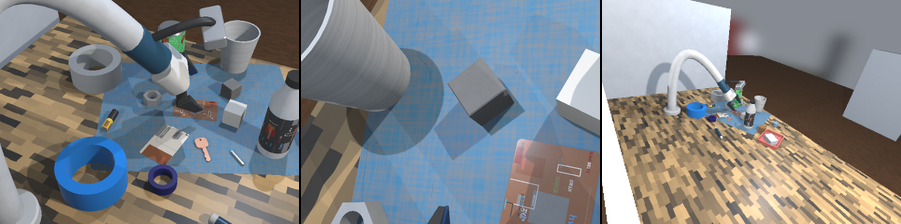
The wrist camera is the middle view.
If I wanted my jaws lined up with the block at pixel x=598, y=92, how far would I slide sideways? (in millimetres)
37 to the right

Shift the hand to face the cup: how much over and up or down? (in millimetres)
101 to the left and 70 up

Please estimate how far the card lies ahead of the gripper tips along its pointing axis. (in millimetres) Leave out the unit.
34

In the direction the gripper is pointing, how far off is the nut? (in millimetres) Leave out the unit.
50

